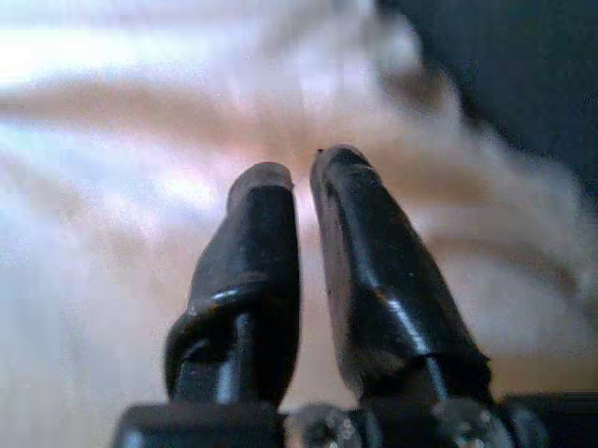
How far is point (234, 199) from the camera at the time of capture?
7.5 centimetres

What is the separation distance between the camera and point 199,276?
66 mm

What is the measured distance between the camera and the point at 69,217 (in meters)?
0.167

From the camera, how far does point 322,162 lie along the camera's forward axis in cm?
9.1

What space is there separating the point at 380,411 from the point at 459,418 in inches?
0.45

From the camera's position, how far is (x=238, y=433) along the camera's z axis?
0.163ft

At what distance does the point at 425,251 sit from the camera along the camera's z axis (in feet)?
0.210

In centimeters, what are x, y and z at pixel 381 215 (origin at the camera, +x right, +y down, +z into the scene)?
(1.5, -0.1, 6.6)

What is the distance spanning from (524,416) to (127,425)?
0.057 metres

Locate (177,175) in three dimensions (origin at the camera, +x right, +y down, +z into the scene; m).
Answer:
(-0.052, -0.019, 0.162)

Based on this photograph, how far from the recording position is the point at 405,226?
0.066 meters

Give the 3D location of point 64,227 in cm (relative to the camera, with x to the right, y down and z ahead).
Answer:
(-10.2, 0.4, 16.5)

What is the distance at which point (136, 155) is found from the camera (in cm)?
17.1

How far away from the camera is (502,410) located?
2.22 inches
